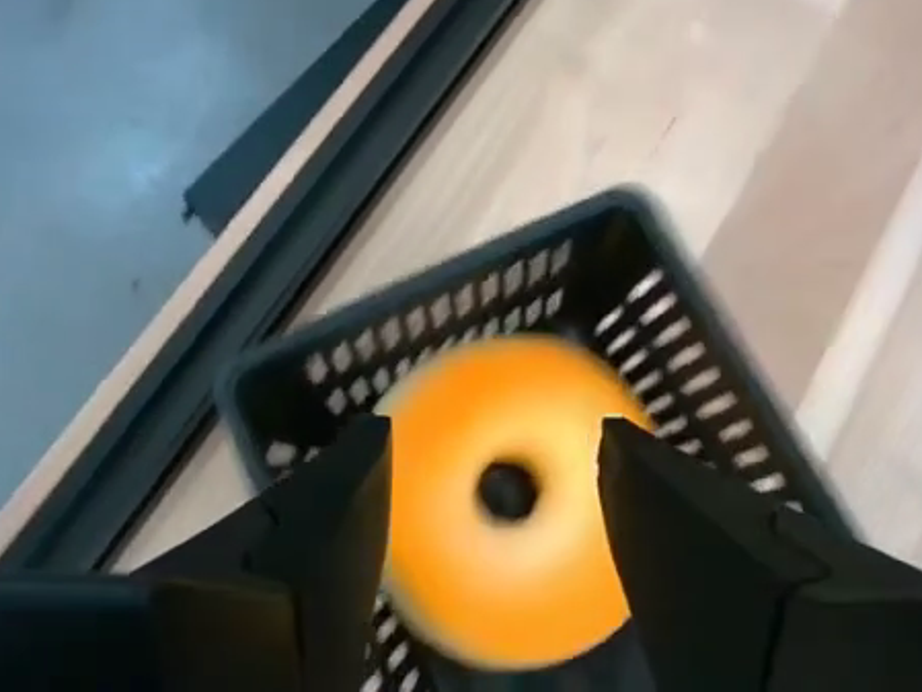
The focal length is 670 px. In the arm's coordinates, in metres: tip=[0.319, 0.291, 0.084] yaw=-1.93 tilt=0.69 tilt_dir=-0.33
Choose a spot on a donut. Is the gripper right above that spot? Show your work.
Donut: at (500, 571)
Where the gripper would land: (481, 477)
Offset right in the image ≈ 0.003 m
Offset up in the image ≈ -0.020 m
Image right, in the arm's axes = (cos(yaw), sin(yaw)) = (cos(-1.93), sin(-1.93)) = (-0.352, -0.936)
Image up, in the arm's axes = (-sin(yaw), cos(yaw)) = (0.936, -0.352)
Move = offset right × image right + offset up × image up = 0.003 × (-0.352, -0.936) + (-0.020) × (0.936, -0.352) = (-0.020, 0.004) m
Target = tip + move = (0.319, 0.291) + (-0.020, 0.004) = (0.299, 0.295) m
Length of the move = √((-0.020)² + 0.004²) = 0.02040 m
Lined up (within 0.02 m)? 0.02040 ≥ 0.02, so no
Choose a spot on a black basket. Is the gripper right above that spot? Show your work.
Black basket: at (582, 278)
Where the gripper would land: (481, 477)
Offset right in the image ≈ 0.030 m
Offset up in the image ≈ 0.058 m
Image right, in the arm's axes = (cos(yaw), sin(yaw)) = (cos(-1.93), sin(-1.93)) = (-0.352, -0.936)
Image up, in the arm's axes = (-sin(yaw), cos(yaw)) = (0.936, -0.352)
Move = offset right × image right + offset up × image up = 0.030 × (-0.352, -0.936) + 0.058 × (0.936, -0.352) = (0.044, -0.048) m
Target = tip + move = (0.319, 0.291) + (0.044, -0.048) = (0.363, 0.243) m
Length of the move = √(0.044² + (-0.048)²) = 0.065 m
Lined up (within 0.02 m)? 0.065 ≥ 0.02, so no
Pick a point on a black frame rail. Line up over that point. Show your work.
Black frame rail: at (81, 526)
Where the gripper would land: (481, 477)
Offset right in the image ≈ -0.111 m
Offset up in the image ≈ -0.009 m
Image right, in the arm's axes = (cos(yaw), sin(yaw)) = (cos(-1.93), sin(-1.93)) = (-0.352, -0.936)
Image up, in the arm's axes = (-sin(yaw), cos(yaw)) = (0.936, -0.352)
Move = offset right × image right + offset up × image up = -0.111 × (-0.352, -0.936) + (-0.009) × (0.936, -0.352) = (0.031, 0.107) m
Target = tip + move = (0.319, 0.291) + (0.031, 0.107) = (0.350, 0.398) m
Length of the move = √(0.031² + 0.107²) = 0.111 m
Lined up before the move (within 0.02 m)? 0.111 ≥ 0.02, so no
